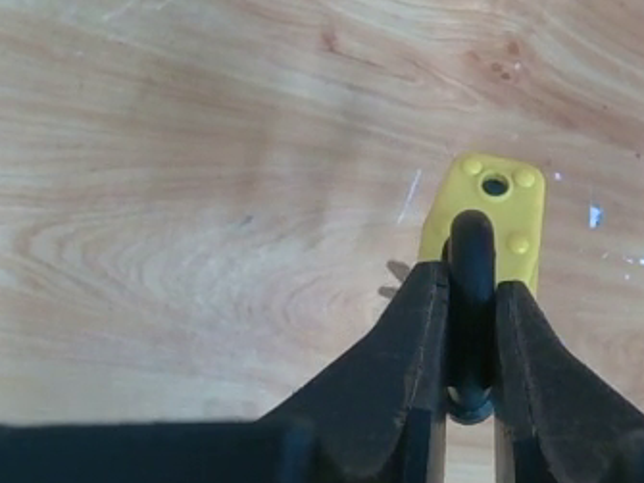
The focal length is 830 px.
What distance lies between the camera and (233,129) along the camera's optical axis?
0.284m

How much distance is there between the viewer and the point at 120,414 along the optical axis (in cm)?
29.1

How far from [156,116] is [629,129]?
0.664 ft

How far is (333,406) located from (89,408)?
215 mm

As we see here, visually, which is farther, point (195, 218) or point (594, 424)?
point (195, 218)

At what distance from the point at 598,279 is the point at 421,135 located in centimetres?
11.4

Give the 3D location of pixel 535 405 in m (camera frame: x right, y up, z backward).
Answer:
(0.022, -0.017, -0.084)

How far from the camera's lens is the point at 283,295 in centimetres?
30.3

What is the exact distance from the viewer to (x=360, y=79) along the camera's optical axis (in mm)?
297

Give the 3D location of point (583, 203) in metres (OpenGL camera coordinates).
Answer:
(0.113, 0.016, -0.348)

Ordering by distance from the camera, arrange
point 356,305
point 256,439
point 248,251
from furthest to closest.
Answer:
1. point 356,305
2. point 248,251
3. point 256,439

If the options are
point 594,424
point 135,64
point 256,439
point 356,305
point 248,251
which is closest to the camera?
point 256,439

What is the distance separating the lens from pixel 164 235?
0.283m

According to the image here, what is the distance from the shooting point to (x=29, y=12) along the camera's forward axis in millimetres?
254

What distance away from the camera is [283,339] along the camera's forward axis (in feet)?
1.007

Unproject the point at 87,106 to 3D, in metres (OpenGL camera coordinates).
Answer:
(-0.070, 0.041, -0.266)

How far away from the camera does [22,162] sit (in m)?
0.263

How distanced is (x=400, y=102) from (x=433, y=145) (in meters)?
0.022

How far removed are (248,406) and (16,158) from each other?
0.114m

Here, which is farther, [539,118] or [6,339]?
[539,118]

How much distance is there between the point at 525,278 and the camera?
0.579 feet

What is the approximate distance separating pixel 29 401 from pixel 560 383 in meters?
0.222

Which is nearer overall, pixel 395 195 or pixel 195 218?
pixel 195 218
